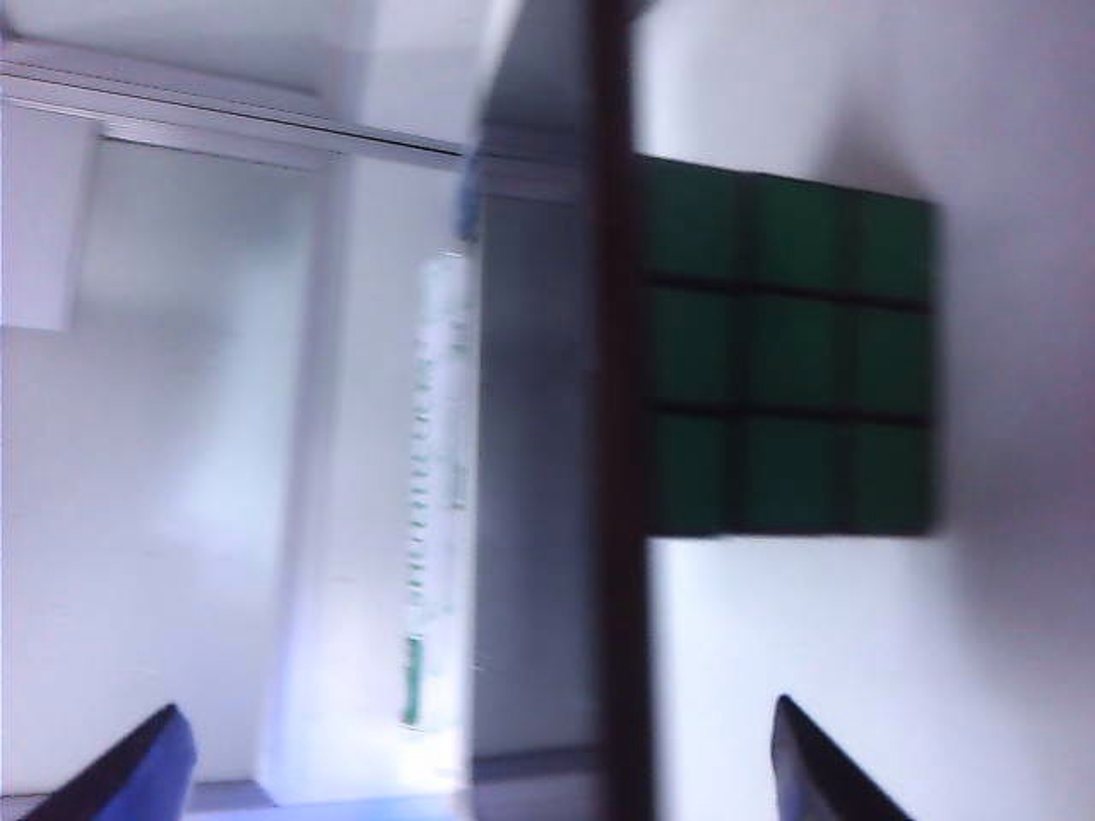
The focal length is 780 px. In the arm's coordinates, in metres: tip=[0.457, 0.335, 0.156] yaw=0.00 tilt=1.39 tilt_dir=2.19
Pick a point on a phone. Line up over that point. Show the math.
Phone: pixel (618, 413)
Where the gripper would land: (1012, 724)
Offset right in the picture ≈ 0.014 m (as if seen from straight overhead; perspective puts the point's pixel left of the landing spot)
Offset up in the picture ≈ 0.036 m
Picture right, in the arm's axes = (cos(yaw), sin(yaw)) = (cos(0.00), sin(0.00)) = (1.000, 0.000)
Picture up, in the arm's axes = (-sin(yaw), cos(yaw)) = (0.000, 1.000)
Move = offset right × picture right + offset up × picture up = 0.014 × (1.000, 0.000) + 0.036 × (0.000, 1.000) = (0.014, 0.036) m
Target = tip + move = (0.457, 0.335) + (0.014, 0.036) = (0.471, 0.371) m
Distance to move = √(0.014² + 0.036²) = 0.039 m
Lined up to begin with (within 0.02 m)? 0.039 ≥ 0.02, so no
